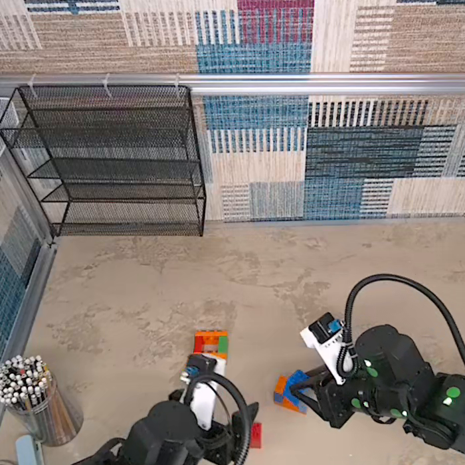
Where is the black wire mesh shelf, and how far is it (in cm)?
(101, 160), 112.0 cm
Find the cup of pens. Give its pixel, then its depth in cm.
(27, 386), 76.6 cm
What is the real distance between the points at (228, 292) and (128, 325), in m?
0.222
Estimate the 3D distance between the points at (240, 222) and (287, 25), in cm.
49.7
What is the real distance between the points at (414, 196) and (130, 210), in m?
0.692
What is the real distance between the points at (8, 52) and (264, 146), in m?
0.521
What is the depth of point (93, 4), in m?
0.856
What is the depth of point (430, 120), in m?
1.073
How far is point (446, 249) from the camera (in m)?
1.198
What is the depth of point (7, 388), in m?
0.760
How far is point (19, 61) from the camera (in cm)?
93.6
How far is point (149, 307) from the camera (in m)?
1.089
